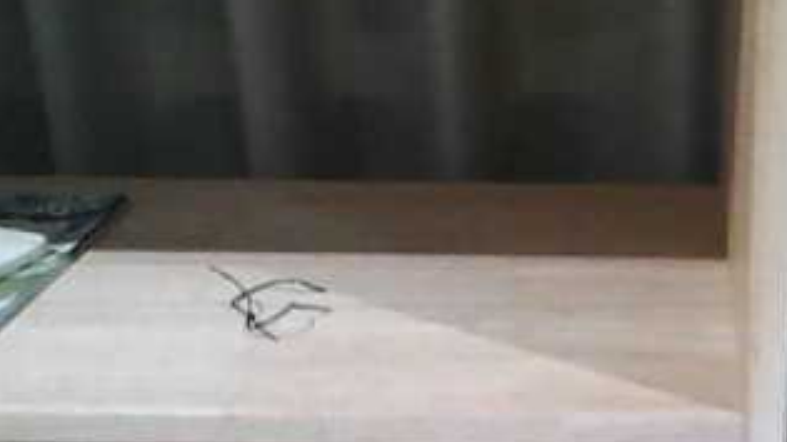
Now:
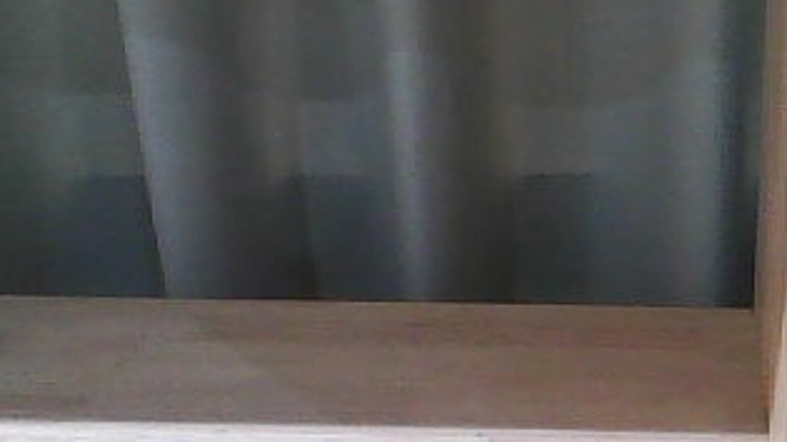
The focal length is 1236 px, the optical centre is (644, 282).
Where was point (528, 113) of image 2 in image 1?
[540, 38]
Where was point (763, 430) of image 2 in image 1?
[722, 256]
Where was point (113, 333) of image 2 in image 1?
[223, 202]
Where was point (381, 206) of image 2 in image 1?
[422, 114]
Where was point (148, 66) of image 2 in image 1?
out of view
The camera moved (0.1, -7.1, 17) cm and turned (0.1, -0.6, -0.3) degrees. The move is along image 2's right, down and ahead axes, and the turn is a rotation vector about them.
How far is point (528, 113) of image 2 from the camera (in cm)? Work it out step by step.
Match in image 1: (540, 38)
Lens distortion: small
Corrected for the turn = (540, 38) rotated by (-0.1, 0.6, 0.3) degrees = (554, 40)
Disparity in y = 40 - 113 = -73 px
Pixels from centre = 40 - 282 = -242 px
Depth = (focal length * move down - pixels from centre * move ahead) / disparity = (1236 * (-7.1) - (-242) * 17) / (-73) = (-8775.6 - (-4114)) / (-73) = -4661.6 / (-73) = 63.9 cm
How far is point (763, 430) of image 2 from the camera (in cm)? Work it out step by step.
Match in image 1: (722, 256)
Lens distortion: small
Corrected for the turn = (722, 256) rotated by (-0.1, 0.6, 0.3) degrees = (735, 259)
Disparity in y = 259 - 430 = -171 px
Pixels from centre = 259 - 282 = -23 px
Depth = (focal length * move down - pixels from centre * move ahead) / disparity = (1236 * (-7.1) - (-23) * 17) / (-171) = (-8775.6 - (-391)) / (-171) = -8384.6 / (-171) = 49.0 cm
